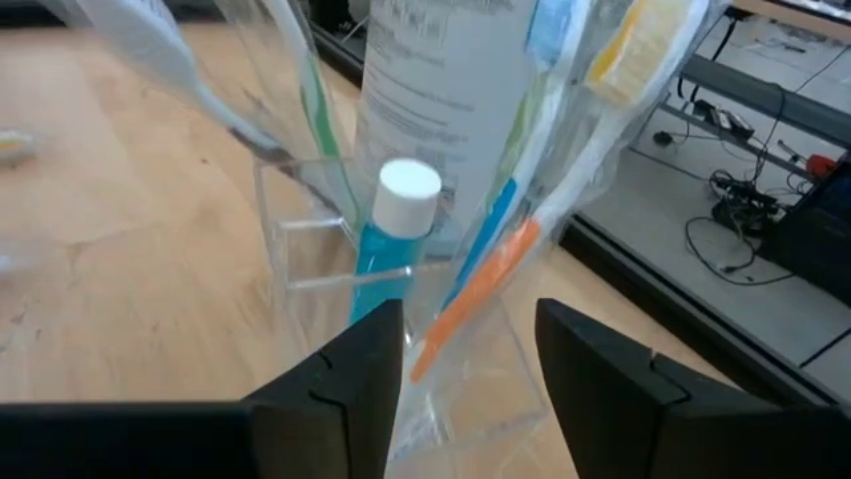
**How close are the fingertips to the toothbrush at column 633, row 67, distance-wise in mm?**
~74 mm.

**my fingertips and the teal white-capped tube at column 396, row 230: how far apart in mm?**
~54 mm.

**to get to the white cap, which way does the gripper go and how far on each axis
Answer in mm.**
Left 17 mm, up 24 mm, forward 51 mm.

